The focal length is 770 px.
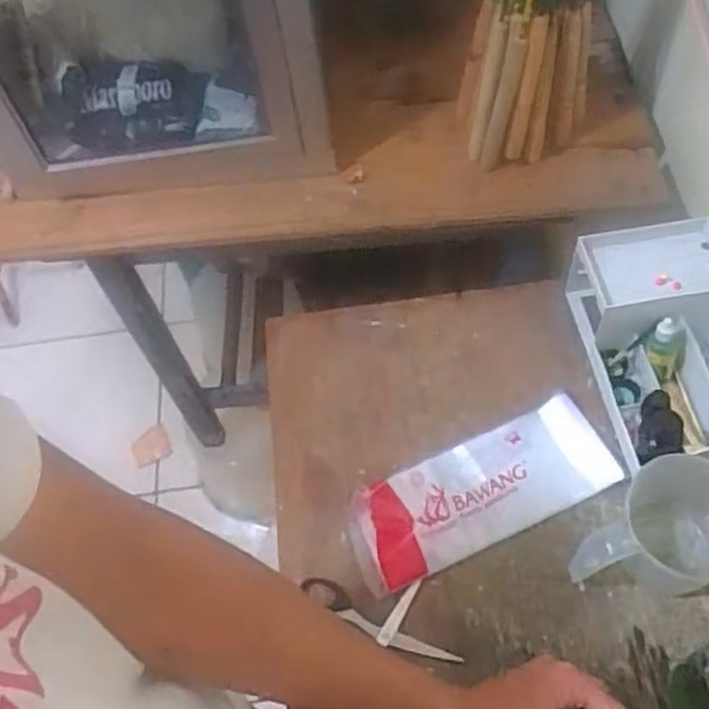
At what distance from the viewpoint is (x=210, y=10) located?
717mm

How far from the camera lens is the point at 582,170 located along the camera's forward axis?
843 mm

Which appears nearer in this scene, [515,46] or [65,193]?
[515,46]

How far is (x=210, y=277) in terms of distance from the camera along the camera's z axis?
158.1 centimetres

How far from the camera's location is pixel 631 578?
696 mm

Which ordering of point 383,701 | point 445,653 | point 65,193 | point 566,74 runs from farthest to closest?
point 65,193 > point 566,74 > point 445,653 > point 383,701

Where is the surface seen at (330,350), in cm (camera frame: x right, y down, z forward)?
(-2.5, -0.6, 83.1)

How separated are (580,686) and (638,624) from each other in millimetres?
160

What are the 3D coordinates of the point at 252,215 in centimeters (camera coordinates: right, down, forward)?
(-11.2, -15.4, 84.0)

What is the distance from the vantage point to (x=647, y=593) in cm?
69.1

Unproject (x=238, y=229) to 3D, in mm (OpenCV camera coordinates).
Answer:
(-126, -138, 835)

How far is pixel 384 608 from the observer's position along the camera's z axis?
69.8 centimetres

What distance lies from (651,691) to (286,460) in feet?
1.271

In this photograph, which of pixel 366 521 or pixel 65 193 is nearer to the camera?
pixel 366 521

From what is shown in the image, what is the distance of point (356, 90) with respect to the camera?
95.9 centimetres

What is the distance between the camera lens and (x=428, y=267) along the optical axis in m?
1.205

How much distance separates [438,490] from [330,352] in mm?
190

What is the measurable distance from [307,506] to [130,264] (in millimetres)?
367

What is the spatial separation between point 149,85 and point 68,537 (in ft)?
1.755

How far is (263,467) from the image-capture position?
1369mm

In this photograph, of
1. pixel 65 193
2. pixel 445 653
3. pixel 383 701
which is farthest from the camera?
pixel 65 193

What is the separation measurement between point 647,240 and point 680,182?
0.178m

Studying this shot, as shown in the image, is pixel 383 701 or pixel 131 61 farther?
pixel 131 61
